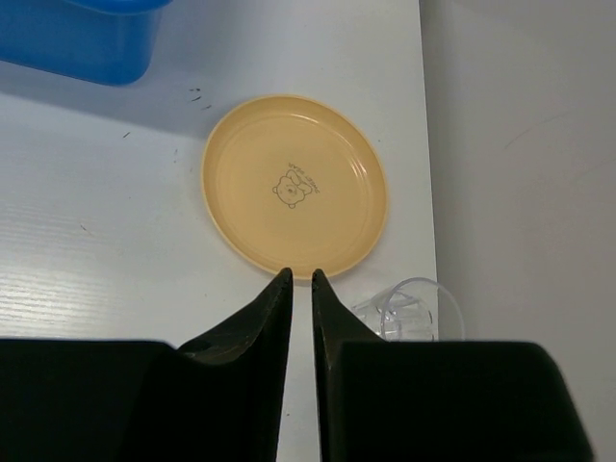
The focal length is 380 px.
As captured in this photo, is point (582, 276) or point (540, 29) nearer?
point (582, 276)

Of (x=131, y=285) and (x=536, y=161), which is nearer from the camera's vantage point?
(x=131, y=285)

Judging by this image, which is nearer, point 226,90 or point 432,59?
point 226,90

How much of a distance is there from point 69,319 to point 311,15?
428 mm

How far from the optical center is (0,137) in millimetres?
312

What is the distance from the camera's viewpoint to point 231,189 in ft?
1.217

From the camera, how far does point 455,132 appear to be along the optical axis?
0.488m

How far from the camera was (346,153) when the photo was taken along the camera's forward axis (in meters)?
0.427

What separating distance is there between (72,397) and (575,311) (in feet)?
1.220

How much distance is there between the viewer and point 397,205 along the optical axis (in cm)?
44.3

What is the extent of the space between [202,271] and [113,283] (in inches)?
2.88

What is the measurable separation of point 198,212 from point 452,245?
29.4cm

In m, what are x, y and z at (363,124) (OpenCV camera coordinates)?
(0.057, -0.126, 0.457)

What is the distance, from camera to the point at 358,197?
41.9cm

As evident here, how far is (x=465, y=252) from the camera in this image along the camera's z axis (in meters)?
0.441

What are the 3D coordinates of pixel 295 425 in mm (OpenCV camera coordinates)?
(-19, 178, 337)

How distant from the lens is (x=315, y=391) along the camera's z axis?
1.155 ft
